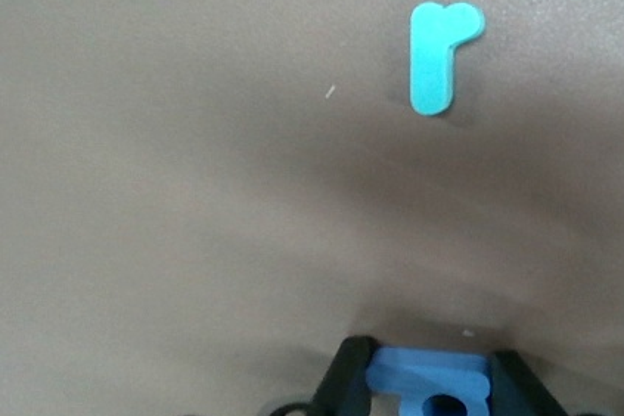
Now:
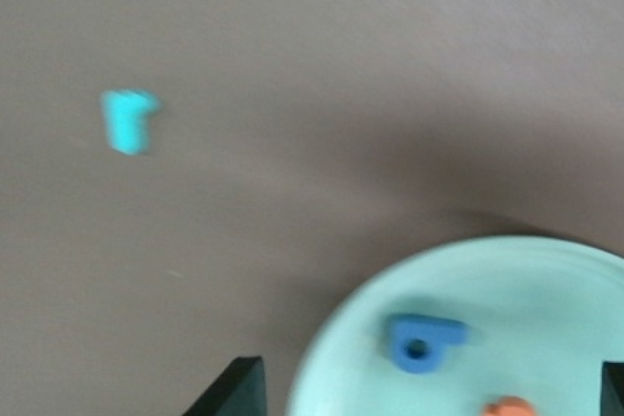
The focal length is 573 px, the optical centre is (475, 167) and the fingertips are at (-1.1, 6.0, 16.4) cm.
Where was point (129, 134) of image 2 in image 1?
[434, 80]
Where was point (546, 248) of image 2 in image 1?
out of view
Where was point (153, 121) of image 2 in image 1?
[461, 58]
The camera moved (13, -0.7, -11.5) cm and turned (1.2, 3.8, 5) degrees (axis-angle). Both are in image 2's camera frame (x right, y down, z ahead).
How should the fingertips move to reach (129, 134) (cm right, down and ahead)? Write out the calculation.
In image 1: (434, 80)
Lens distortion: small
Without the rotation = (434, 80) rotated by (-1.2, -3.8, -5) degrees = (389, 97)
Parallax in x = 389 - 129 = 260 px
Pixels from centre = 389 - 475 = -86 px
Depth = (focal length * move right - pixels from centre * move ahead) / parallax = (573 * 13 - (-86) * (-11.5)) / 260 = (7449 - 989) / 260 = 6460 / 260 = 24.8 cm
Right of the camera: about -15.2 cm
Down from the camera: about -1.4 cm
Offset = (right, down, depth) - fingertips = (-15.2, -1.4, 24.8) - (-1.1, 6.0, 16.4) = (-14.1, -7.4, 8.4) cm
If I closed now, would that point be between the fingertips? no
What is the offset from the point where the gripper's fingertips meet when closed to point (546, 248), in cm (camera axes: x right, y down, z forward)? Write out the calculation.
In image 1: out of view, so can't triangulate
Depth by eye: about 23.6 cm
Right of the camera = (x - centre x) * depth / focal length = (546 - 475) * 23.6 / 573 = 2.9 cm
Down from the camera = (y - centre y) * depth / focal length = (248 - 167) * 23.6 / 573 = 3.3 cm
Offset = (right, down, depth) - fingertips = (2.9, 3.3, 23.6) - (-1.1, 6.0, 16.4) = (4.0, -2.7, 7.2) cm
If I closed now, would that point be between the fingertips? no
